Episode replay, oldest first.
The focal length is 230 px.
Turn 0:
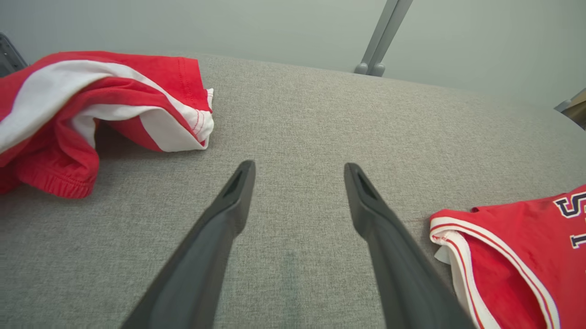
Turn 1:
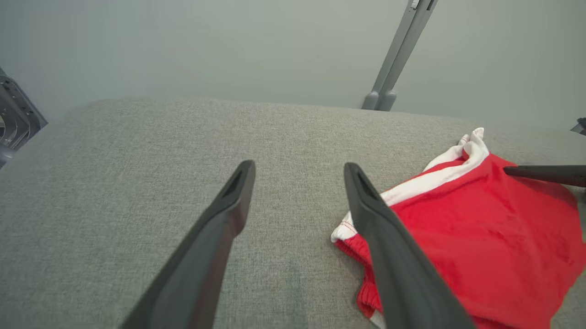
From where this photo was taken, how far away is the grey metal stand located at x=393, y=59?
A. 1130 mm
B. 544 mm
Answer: B. 544 mm
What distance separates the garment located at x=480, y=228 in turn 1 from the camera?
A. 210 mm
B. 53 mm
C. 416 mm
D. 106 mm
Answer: A. 210 mm
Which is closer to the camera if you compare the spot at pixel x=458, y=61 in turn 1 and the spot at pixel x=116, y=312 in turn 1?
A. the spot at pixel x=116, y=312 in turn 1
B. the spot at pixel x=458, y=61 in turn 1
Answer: A. the spot at pixel x=116, y=312 in turn 1
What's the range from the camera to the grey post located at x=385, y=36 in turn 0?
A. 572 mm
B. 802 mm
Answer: A. 572 mm
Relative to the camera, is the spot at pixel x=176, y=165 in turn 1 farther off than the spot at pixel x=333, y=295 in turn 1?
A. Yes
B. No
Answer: A. Yes
